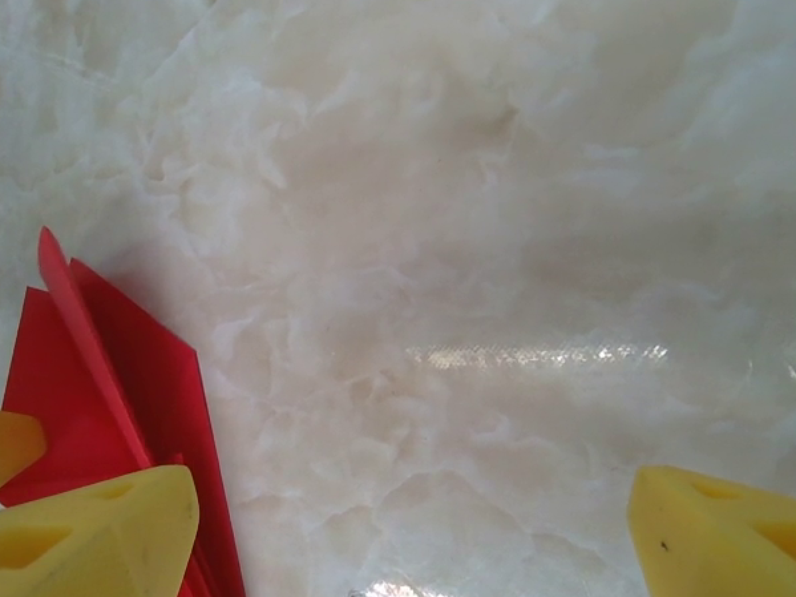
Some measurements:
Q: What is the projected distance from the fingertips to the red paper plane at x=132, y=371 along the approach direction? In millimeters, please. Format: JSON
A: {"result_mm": 117}
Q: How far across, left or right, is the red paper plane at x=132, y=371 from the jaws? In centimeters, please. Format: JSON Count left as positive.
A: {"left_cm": 11.9}
